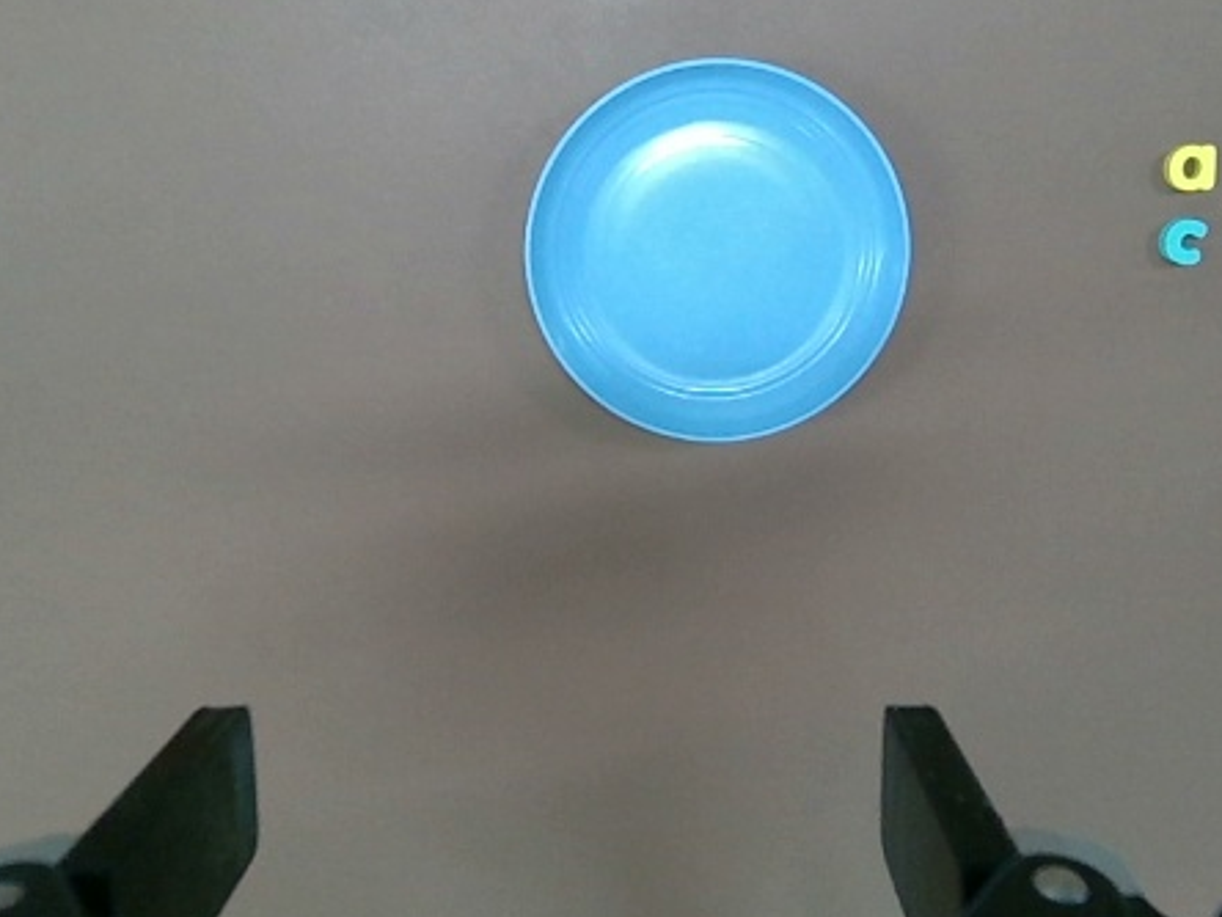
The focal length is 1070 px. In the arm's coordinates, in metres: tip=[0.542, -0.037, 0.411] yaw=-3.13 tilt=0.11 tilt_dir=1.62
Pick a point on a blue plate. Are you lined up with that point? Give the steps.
Blue plate: at (716, 246)
Going straight down, the gripper lands at: (616, 294)
Error right in the picture: about 0.054 m
Error up in the picture: about 0.024 m
Picture right, in the arm's axes = (cos(yaw), sin(yaw)) = (cos(-3.13), sin(-3.13)) = (-1.000, -0.012)
Picture up, in the arm's axes = (-sin(yaw), cos(yaw)) = (0.012, -1.000)
Move = error right * picture right + error up * picture up = 0.054 * (-1.000, -0.012) + 0.024 * (0.012, -1.000) = (-0.054, -0.025) m
Goal = tip + move = (0.542, -0.037) + (-0.054, -0.025) = (0.488, -0.062) m
Length of the move = sqrt((-0.054)^2 + (-0.025)^2) = 0.060 m
Lined up (within 0.02 m)? 0.060 >= 0.02, so no
